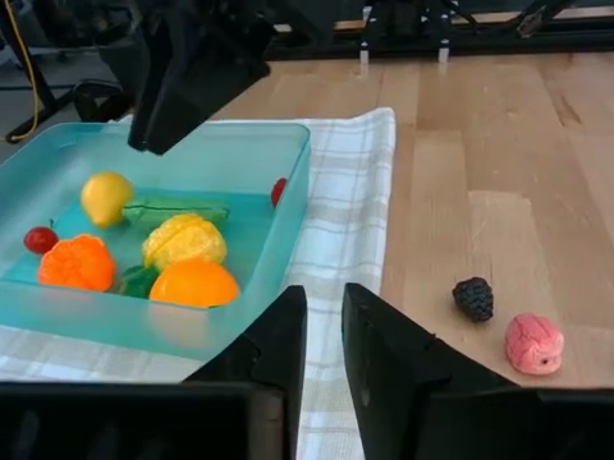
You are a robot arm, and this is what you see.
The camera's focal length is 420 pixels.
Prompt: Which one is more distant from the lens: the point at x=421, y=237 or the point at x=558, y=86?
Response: point at x=558, y=86

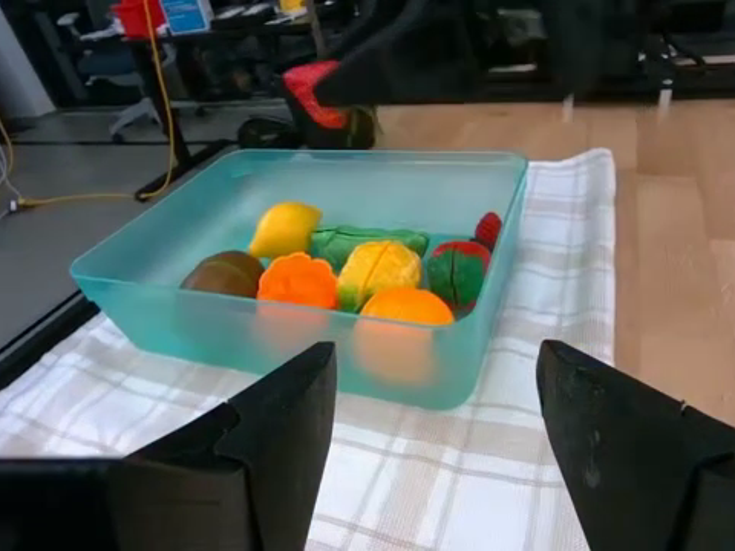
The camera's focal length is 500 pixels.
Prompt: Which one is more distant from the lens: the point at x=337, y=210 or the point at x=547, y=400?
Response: point at x=337, y=210

